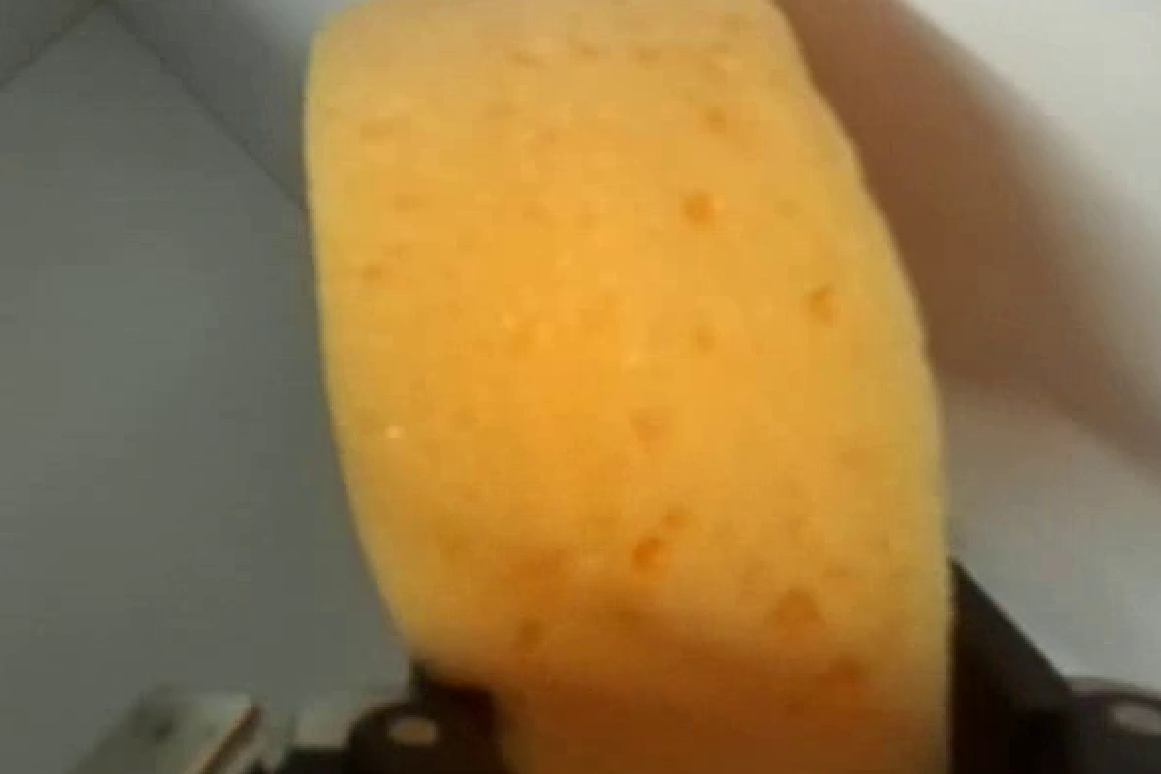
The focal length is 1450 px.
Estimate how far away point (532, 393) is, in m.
0.135
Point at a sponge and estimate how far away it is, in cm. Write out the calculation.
Pixel: (628, 380)
Endpoints: (349, 499), (937, 442)
Apparent span = √((937 - 349)² + (499 - 442)²) = 591 px
Physical span ≈ 5.6 cm
Distance = focal length × physical span / apparent span = 1450 × 5.6 / 591 = 13.7 cm
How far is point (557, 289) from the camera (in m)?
0.135
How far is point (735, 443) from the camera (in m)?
0.134
